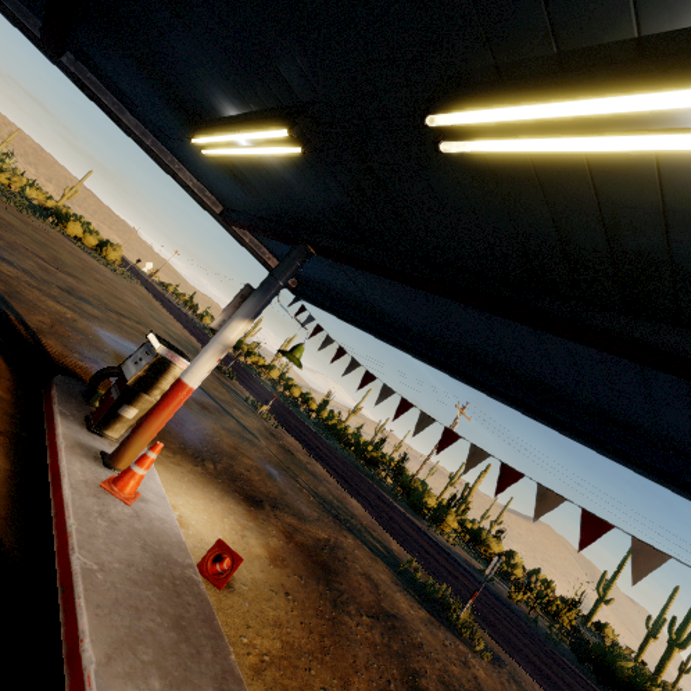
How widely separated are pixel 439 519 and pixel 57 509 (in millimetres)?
24520

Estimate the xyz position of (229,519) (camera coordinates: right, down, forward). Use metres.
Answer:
(-1.86, 2.83, 7.44)

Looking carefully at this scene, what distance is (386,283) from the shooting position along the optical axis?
6.10m

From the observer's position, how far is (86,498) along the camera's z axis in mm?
4948

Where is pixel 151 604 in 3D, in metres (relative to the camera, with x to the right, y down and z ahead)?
(-1.71, 2.31, 4.16)

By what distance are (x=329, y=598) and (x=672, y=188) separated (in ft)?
24.0

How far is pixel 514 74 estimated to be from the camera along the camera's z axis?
6.61 feet

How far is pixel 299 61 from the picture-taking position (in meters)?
3.15

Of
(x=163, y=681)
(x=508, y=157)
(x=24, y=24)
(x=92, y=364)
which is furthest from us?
(x=92, y=364)

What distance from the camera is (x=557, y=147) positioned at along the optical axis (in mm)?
1916

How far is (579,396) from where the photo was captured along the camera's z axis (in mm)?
4716

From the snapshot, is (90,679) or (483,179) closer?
(483,179)

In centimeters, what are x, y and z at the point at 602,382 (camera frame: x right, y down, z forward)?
(245, 35, 404)

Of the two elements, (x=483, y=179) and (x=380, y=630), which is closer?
(x=483, y=179)

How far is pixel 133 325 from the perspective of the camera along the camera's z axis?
19522mm

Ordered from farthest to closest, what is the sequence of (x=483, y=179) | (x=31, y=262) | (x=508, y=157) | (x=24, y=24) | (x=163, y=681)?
(x=31, y=262), (x=24, y=24), (x=163, y=681), (x=483, y=179), (x=508, y=157)

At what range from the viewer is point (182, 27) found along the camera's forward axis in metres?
3.94

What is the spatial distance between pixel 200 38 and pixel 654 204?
12.6 feet

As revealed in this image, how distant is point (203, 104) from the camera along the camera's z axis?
5.18m

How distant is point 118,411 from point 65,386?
144 cm

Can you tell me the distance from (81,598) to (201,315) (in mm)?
78543

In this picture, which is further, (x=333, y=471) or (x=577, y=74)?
(x=333, y=471)

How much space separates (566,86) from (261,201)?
228 inches
